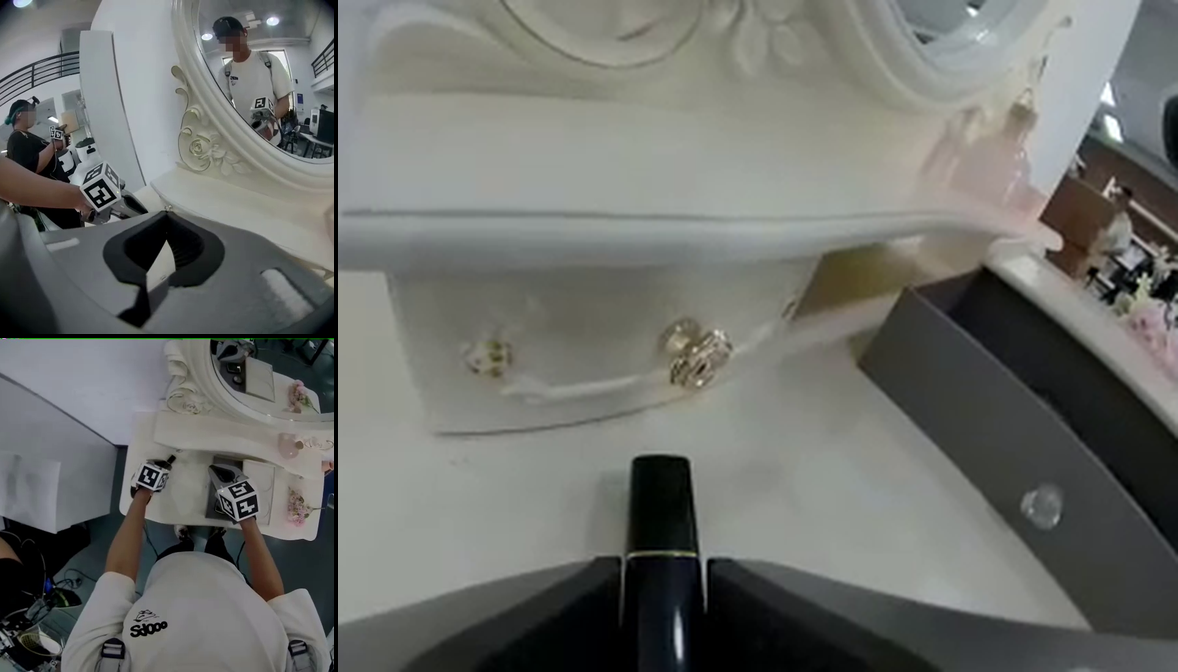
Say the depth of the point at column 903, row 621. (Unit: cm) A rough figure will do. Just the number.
7
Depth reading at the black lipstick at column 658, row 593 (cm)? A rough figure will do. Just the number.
9
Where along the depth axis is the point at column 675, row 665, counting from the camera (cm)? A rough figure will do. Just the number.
9
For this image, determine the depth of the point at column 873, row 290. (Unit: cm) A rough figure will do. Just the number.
35
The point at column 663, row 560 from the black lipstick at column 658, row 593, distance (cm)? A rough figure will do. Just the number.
1
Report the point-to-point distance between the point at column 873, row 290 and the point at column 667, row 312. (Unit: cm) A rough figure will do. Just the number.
25
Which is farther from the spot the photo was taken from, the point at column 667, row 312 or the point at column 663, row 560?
point at column 667, row 312
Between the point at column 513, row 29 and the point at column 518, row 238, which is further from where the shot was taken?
point at column 513, row 29
